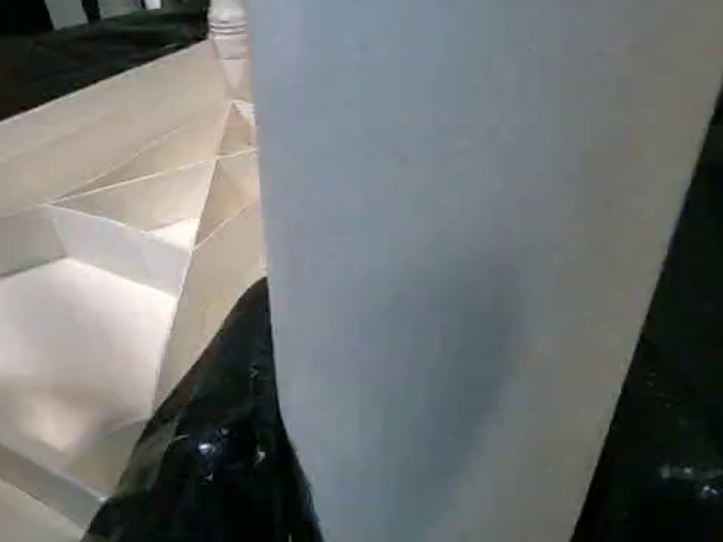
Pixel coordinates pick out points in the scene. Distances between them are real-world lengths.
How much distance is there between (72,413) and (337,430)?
191mm

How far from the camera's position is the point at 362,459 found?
0.213 ft

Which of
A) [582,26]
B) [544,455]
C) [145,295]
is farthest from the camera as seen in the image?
[145,295]

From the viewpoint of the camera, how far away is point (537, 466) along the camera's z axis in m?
0.065

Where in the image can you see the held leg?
(491, 251)

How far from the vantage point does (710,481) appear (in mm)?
60

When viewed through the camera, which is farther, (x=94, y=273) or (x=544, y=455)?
(x=94, y=273)

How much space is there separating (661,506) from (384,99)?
0.177 feet

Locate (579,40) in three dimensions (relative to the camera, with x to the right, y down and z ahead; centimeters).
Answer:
(1.6, -1.7, 4.2)

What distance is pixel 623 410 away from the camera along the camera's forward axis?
0.235 ft

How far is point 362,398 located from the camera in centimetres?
6.1

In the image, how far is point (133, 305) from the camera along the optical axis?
10.69 inches

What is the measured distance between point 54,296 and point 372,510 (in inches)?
10.18

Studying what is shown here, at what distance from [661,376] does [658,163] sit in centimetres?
3.8

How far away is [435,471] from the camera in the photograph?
0.209 feet

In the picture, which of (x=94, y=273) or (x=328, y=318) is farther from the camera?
(x=94, y=273)

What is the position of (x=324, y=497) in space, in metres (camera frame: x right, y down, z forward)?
(-0.005, 0.028, 0.071)

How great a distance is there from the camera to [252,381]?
0.074m
